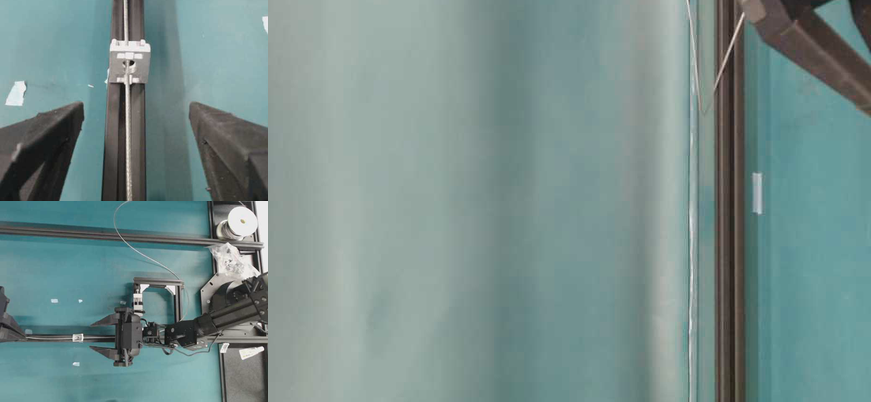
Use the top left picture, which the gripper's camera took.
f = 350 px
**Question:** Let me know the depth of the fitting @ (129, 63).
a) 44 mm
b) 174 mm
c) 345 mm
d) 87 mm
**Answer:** b)

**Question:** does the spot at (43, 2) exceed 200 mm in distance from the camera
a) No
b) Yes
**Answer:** b)

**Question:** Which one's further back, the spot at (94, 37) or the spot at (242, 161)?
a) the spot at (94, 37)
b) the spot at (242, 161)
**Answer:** a)

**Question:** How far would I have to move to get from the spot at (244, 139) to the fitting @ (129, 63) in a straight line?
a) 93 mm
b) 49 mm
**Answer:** a)

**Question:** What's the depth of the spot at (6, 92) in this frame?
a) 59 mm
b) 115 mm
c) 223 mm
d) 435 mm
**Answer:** c)

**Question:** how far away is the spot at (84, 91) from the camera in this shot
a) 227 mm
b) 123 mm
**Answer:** a)

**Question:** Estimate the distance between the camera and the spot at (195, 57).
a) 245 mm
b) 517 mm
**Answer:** a)

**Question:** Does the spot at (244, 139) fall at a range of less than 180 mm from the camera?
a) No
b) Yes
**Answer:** b)

